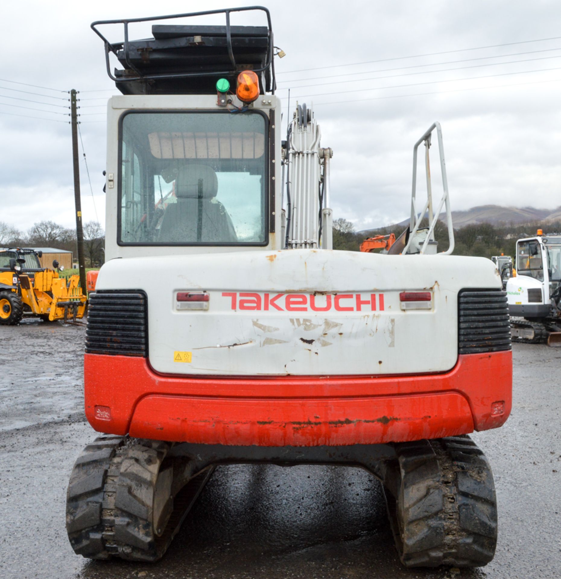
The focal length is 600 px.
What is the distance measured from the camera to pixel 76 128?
24953 millimetres

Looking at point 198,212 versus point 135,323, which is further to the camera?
point 198,212

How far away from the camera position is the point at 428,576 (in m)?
3.03

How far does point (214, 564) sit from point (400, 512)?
102cm

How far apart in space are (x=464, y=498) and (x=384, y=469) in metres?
0.49

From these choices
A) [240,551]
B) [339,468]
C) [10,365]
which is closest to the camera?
[240,551]

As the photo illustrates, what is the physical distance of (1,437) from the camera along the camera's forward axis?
590cm

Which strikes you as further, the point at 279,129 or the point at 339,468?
the point at 339,468

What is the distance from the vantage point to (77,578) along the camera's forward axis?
301 cm

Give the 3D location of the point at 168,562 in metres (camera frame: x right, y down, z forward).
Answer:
(-0.60, 1.46, 3.17)

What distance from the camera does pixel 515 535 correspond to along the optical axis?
11.8 feet

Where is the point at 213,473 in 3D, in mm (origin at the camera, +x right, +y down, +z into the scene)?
(-520, 1427, 4613)

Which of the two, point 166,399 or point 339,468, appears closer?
point 166,399

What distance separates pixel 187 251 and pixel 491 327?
176 centimetres

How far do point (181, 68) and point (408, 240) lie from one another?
1.88 meters

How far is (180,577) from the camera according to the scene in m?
3.00

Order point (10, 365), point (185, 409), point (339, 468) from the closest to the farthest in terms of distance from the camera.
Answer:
point (185, 409) → point (339, 468) → point (10, 365)

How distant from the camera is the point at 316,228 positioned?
384 centimetres

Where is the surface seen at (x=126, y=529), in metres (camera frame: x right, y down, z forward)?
(-0.76, 1.18, 2.94)

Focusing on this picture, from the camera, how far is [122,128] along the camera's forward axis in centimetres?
360

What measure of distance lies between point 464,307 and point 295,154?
64.8 inches

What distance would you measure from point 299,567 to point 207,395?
45.6 inches

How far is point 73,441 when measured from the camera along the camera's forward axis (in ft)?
18.8
